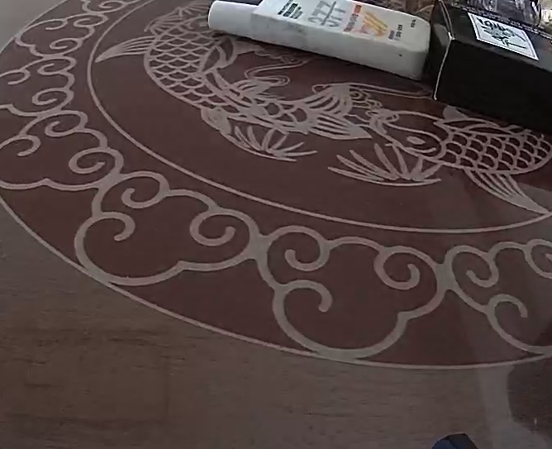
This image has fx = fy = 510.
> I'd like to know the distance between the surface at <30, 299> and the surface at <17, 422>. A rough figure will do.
About 37 mm
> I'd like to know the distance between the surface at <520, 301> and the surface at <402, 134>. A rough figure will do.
About 83 mm
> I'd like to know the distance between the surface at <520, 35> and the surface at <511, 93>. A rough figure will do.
About 34 mm
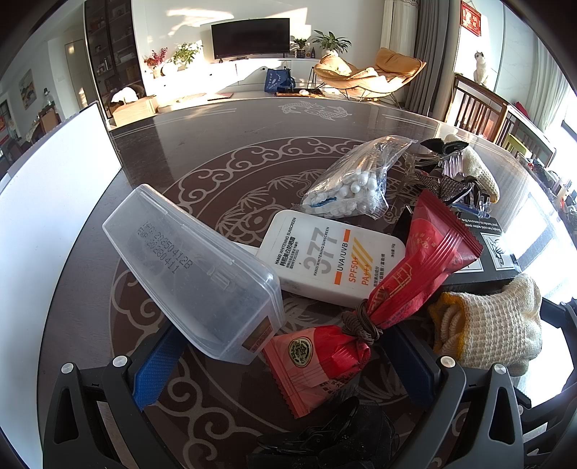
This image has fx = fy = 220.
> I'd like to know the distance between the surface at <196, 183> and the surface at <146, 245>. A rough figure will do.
About 131 mm
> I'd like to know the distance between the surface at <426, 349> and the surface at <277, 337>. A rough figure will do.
About 69 mm
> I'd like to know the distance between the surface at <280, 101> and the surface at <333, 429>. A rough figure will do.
About 426 mm
